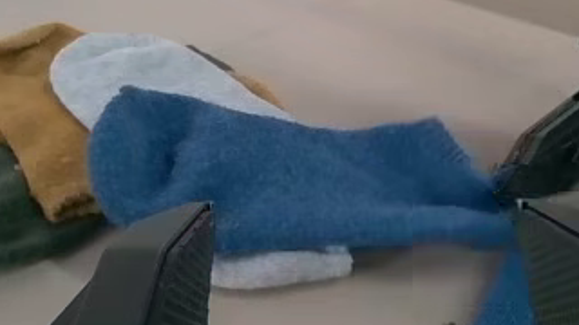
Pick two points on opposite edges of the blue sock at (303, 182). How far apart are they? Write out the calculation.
Physical size ≈ 16.0 cm
Edges: (89, 160), (499, 204)
Size in pixels = √((499 − 89)² + (204 − 160)²) = 412 px
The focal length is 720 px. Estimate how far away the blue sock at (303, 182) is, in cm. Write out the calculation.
Depth = focal length × physical size / size in pixels = 720 × 16.0 / 412 = 28.0 cm
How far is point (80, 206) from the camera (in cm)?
27.3
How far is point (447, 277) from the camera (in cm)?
25.7
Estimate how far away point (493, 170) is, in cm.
31.7
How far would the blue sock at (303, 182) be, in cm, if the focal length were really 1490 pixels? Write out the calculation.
Depth = focal length × physical size / size in pixels = 1490 × 16.0 / 412 = 57.9 cm
